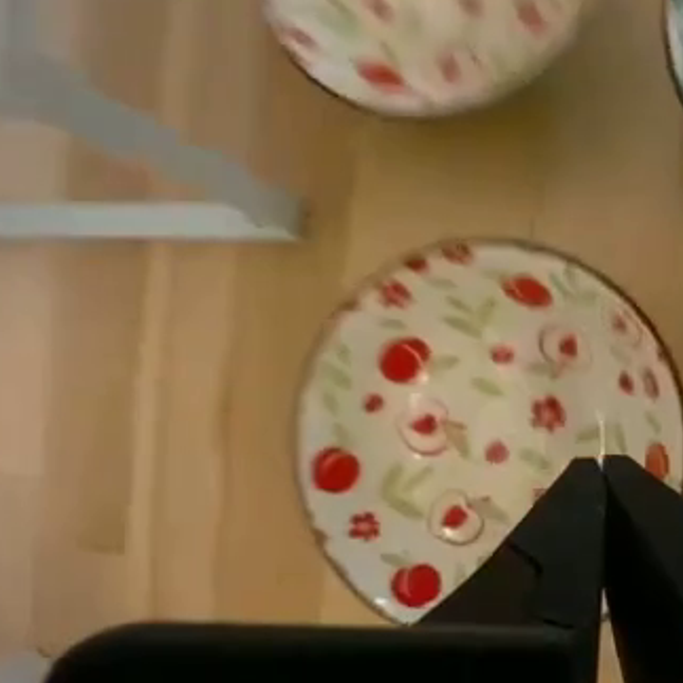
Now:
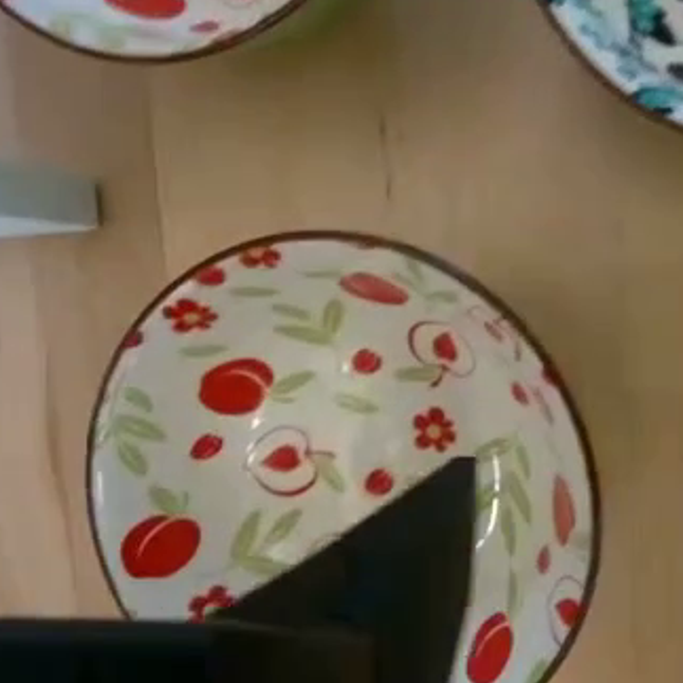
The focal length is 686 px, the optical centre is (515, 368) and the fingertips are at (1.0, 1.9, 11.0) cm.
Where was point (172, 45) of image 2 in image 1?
[395, 107]
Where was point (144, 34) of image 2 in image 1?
[383, 100]
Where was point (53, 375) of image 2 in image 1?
[234, 356]
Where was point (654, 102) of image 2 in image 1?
out of view
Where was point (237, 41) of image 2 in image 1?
[441, 110]
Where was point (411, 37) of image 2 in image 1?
[565, 123]
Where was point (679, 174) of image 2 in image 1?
out of view
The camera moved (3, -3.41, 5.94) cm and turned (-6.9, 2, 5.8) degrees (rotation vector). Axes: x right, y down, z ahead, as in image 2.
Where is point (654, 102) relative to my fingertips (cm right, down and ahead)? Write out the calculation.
Match in image 1: out of view, so can't triangulate
Depth by eye ~ 13.7 cm
Right of the camera = (x - centre x) * depth / focal length = (654 - 515) * 13.7 / 686 = 2.8 cm
Down from the camera = (y - centre y) * depth / focal length = (102 - 368) * 13.7 / 686 = -5.3 cm
From the fingertips = (right, down, depth) - fingertips = (2.8, -5.3, 13.7) - (1.0, 1.9, 11.0) = (1.8, -7.2, 2.7) cm
Between the fingers? no
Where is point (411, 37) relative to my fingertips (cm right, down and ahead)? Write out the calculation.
Match in image 1: (565, 123)
Lens distortion: small
With the camera's turn undone = (565, 123) rotated by (6.9, -2, -5.8) degrees = (512, 23)
Shift in x = 512 - 411 = 101 px
Pixels from centre = 512 - 515 = -3 px
Depth = (focal length * move right - pixels from centre * move ahead) / shift = (686 * 3 - (-3) * 5.94) / 101 = (2058 - (-17.82)) / 101 = 2075.82 / 101 = 20.6 cm
Right of the camera = (x - centre x) * depth / focal length = (411 - 515) * 20.6 / 686 = -3.1 cm
Down from the camera = (y - centre y) * depth / focal length = (37 - 368) * 20.6 / 686 = -9.9 cm
From the fingertips = (right, down, depth) - fingertips = (-3.1, -9.9, 20.6) - (1.0, 1.9, 11.0) = (-4.1, -11.8, 9.6) cm
Between the fingers? no
